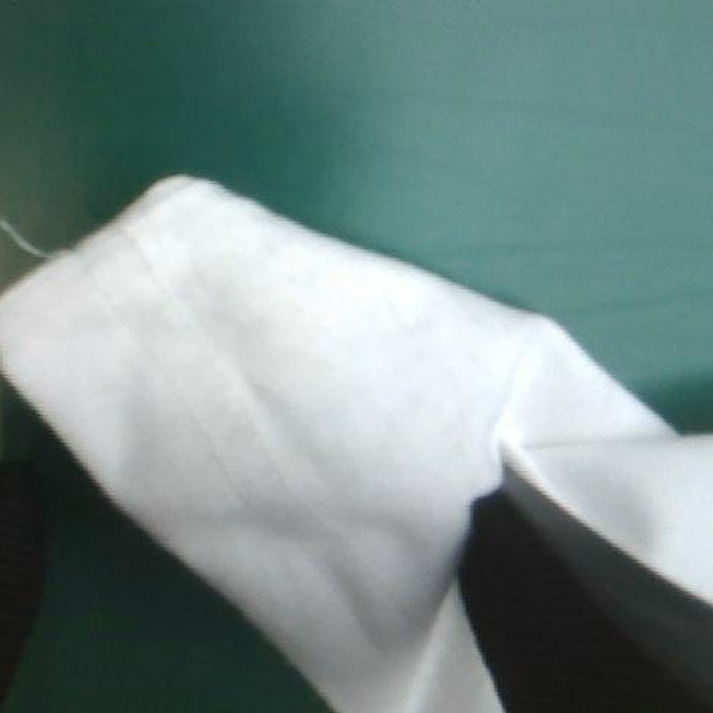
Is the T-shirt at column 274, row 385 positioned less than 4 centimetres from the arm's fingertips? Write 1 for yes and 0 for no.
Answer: 1
